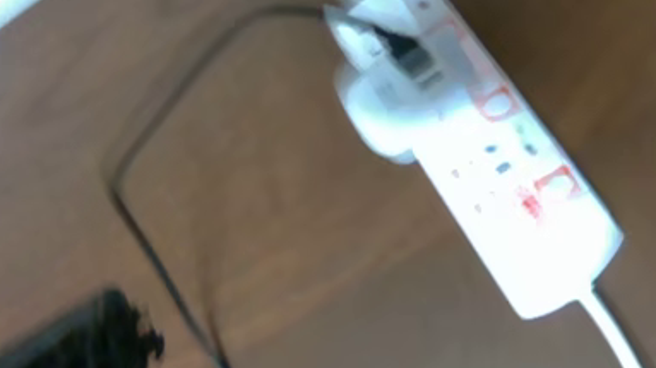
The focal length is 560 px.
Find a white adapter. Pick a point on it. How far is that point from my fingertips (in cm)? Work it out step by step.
Where the fingertips would meet: pixel (392, 317), depth ≈ 9.5 cm
White adapter: pixel (439, 110), depth ≈ 27.7 cm
Ahead = object depth - fingertip depth = 27.7 - 9.5 = 18.2 cm
Right of the fingertips ≈ 2.3 cm
Down from the fingertips ≈ -3.6 cm
Distance = √(ahead² + right² + down²) = √(18.2² + 2.3² + (-3.6)²) = 18.7 cm
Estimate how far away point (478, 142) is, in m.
0.29
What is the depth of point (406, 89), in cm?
28.0
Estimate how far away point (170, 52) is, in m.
0.41
